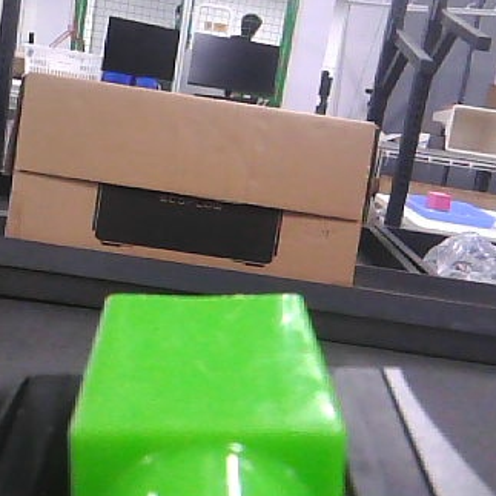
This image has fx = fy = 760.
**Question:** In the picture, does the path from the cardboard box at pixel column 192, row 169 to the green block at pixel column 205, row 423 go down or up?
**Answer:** down

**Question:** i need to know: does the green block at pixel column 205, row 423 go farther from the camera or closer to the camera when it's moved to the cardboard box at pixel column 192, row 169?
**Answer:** farther

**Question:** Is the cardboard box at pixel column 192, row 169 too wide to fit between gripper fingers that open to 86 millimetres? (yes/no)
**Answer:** Yes.

